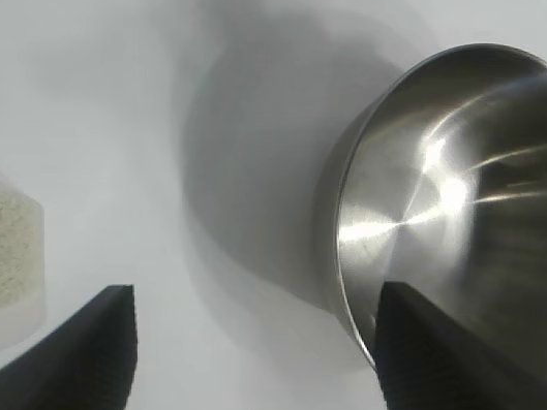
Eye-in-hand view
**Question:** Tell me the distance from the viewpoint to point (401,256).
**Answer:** About 367 mm

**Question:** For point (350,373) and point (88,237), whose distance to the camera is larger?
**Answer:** Point (350,373)

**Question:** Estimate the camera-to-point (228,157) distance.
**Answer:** About 339 mm

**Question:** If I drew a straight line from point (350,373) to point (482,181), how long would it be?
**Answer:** About 162 mm

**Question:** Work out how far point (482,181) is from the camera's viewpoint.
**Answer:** About 366 mm

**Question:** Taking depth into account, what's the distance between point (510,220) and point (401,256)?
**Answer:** About 74 mm

